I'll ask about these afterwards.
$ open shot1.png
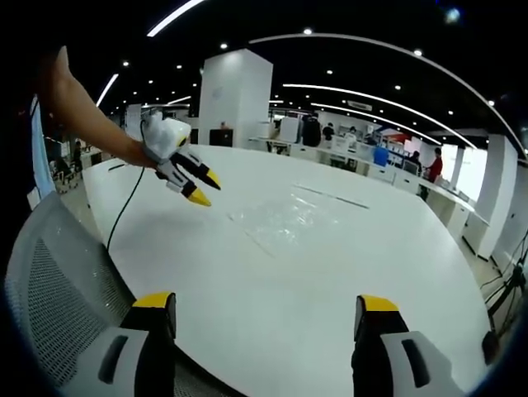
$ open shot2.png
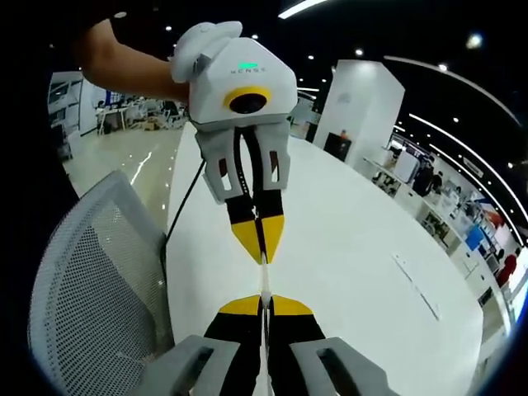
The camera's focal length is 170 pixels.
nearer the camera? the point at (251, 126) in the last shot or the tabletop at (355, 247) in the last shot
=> the point at (251, 126) in the last shot
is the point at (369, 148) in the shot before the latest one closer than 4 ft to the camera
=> no
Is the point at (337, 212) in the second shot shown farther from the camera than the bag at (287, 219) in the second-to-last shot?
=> yes
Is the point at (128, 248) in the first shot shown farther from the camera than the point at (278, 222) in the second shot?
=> yes
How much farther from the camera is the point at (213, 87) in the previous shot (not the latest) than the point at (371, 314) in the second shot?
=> 7.3 ft
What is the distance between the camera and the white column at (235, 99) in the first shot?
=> 7.9 ft
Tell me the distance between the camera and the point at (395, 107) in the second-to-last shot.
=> 12.1 ft
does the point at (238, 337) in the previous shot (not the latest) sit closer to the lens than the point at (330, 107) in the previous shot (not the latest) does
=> yes
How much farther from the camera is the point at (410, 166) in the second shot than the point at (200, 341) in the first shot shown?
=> 5.1 ft
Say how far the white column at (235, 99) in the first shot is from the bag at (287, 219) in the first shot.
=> 9.2 ft
